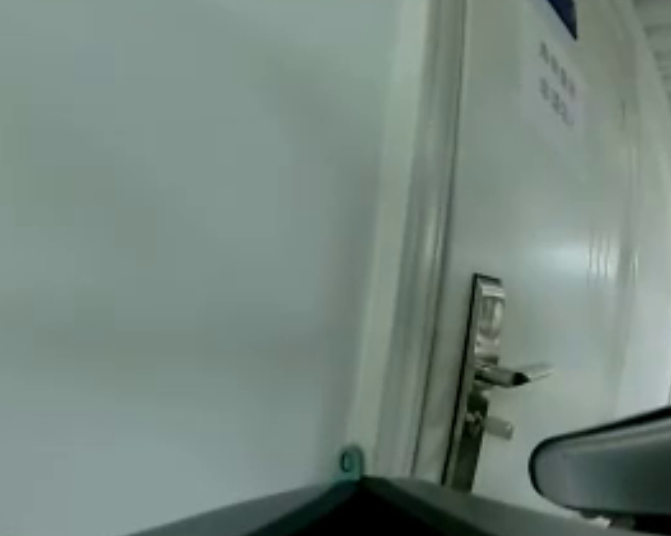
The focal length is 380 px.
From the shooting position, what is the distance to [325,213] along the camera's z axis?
0.331 metres

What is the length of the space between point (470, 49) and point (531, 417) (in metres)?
0.622

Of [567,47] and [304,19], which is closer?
[304,19]

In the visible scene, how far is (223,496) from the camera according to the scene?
0.902 ft

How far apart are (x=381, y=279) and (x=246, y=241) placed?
139 millimetres

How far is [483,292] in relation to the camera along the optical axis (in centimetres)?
47.9

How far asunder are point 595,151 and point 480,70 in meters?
0.522

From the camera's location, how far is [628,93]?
104.3cm

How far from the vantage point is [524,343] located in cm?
58.2

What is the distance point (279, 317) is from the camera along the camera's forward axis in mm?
307

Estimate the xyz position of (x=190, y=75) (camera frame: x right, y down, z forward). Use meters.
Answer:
(-0.104, -0.137, 0.253)

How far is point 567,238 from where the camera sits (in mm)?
681

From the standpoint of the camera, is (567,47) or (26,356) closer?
(26,356)

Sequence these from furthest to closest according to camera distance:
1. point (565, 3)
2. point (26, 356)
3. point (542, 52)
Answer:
point (565, 3), point (542, 52), point (26, 356)

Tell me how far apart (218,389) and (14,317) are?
0.145m

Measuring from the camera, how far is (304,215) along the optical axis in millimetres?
319

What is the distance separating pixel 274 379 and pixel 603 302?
92.8 cm

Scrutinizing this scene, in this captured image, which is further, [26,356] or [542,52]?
[542,52]

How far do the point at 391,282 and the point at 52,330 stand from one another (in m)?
0.274

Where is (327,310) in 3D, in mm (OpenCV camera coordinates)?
(-7, 37, 337)

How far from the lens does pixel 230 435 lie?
280mm

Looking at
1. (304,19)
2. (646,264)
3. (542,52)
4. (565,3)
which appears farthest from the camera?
(646,264)

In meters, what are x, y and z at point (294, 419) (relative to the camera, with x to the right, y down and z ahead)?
(-0.036, 0.132, 0.319)
